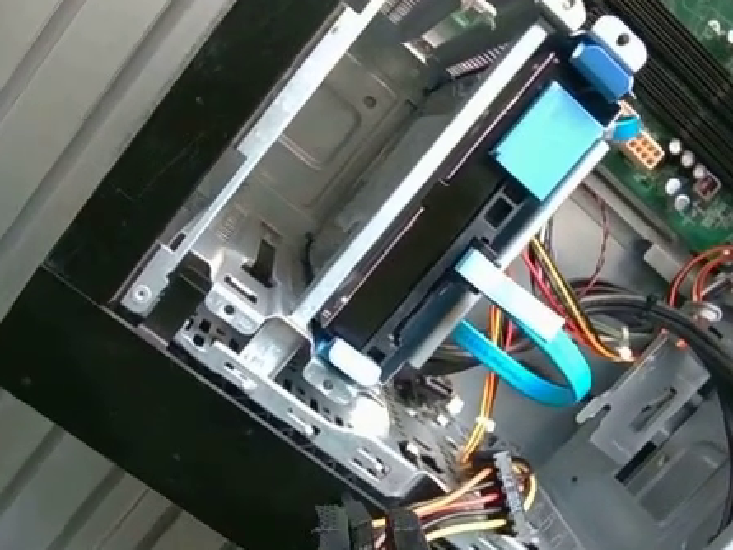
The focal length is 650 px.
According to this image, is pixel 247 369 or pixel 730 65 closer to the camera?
pixel 247 369

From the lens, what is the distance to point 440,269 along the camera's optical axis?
193 mm

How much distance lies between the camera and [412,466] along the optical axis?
18.9 cm

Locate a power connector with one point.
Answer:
[361,547]

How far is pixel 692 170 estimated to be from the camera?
32.8cm

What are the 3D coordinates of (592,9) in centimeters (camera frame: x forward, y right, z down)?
(30.6, 10.3, -12.2)

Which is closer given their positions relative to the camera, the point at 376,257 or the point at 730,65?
the point at 376,257

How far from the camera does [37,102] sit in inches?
12.34

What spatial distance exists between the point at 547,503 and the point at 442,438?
0.177ft

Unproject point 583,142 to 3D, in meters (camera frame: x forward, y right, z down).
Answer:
(0.185, 0.060, -0.037)

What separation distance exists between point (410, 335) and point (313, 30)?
9.3 centimetres

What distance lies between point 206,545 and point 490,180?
11.59 inches

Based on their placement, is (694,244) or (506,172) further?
(694,244)

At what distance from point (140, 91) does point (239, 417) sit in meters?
0.209

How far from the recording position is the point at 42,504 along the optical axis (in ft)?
1.175

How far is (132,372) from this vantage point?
167 millimetres

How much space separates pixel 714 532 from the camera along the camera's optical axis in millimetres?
258

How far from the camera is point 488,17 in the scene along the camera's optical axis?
214 mm
